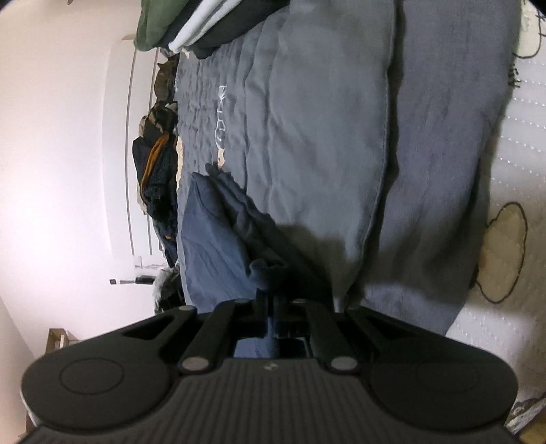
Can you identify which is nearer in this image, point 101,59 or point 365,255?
point 365,255

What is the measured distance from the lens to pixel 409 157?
0.347 feet

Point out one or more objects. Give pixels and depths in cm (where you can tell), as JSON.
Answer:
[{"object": "navy garment", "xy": [212, 246]}, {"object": "quilt", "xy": [324, 136], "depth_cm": 14.1}]

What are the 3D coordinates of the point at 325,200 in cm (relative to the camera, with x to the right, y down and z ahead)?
(3.4, -1.7, 15.2)

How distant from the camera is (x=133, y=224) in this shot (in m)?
1.866

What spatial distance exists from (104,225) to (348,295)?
216.7 cm

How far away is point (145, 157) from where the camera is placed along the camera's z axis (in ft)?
3.338

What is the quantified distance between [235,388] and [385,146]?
117 millimetres

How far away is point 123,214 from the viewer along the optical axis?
5.889 ft

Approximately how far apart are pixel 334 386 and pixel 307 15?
0.205m

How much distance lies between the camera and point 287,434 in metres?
0.035

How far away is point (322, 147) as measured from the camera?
0.475 feet

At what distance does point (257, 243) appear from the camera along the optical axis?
0.613 ft

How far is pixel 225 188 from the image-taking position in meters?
0.293

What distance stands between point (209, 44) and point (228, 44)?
3.8cm

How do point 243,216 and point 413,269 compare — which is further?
point 243,216

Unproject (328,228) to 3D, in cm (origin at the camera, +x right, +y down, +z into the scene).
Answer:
(3.6, 0.0, 15.3)

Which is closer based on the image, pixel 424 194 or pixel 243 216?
pixel 424 194
